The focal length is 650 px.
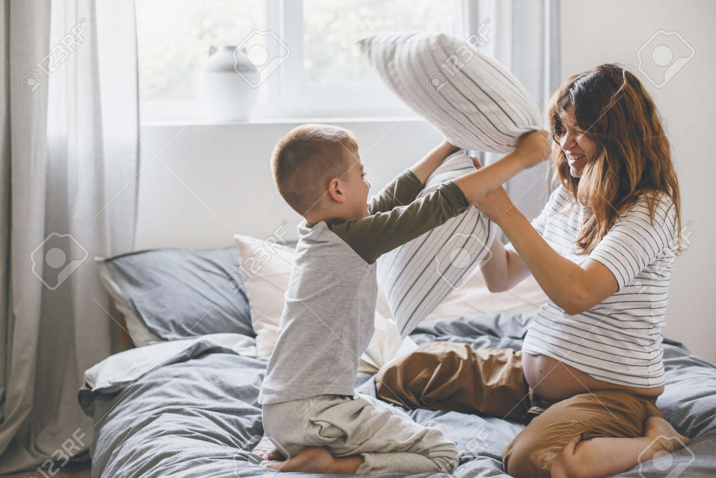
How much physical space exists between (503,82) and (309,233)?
477 millimetres

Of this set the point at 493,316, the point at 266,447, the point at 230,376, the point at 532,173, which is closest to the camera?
the point at 266,447

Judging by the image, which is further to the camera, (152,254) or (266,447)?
(152,254)

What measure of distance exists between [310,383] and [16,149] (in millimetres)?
1385

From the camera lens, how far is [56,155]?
217 cm

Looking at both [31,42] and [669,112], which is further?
[669,112]

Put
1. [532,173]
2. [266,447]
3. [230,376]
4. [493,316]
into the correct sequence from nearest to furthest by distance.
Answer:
[266,447] → [230,376] → [493,316] → [532,173]

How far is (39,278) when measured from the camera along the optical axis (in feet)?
6.95

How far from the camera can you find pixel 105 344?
2.21 m

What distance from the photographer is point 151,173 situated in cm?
231

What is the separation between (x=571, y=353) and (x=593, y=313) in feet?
0.30

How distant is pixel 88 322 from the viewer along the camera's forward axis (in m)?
2.19

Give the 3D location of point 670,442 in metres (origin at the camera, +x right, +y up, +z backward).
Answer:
(0.58, -0.38, -1.22)

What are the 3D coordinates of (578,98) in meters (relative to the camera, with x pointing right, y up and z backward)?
(0.44, 0.28, -1.32)

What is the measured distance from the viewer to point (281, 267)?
207 centimetres

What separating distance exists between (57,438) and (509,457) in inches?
63.7

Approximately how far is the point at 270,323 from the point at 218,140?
747 mm

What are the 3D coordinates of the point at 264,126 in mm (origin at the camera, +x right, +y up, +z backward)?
(-337, 406, -2359)

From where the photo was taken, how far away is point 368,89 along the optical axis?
104 inches

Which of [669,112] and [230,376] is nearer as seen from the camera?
[230,376]

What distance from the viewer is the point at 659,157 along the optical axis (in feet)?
4.31

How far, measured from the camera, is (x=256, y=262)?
6.88 feet

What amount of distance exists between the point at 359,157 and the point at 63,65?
1.34 meters
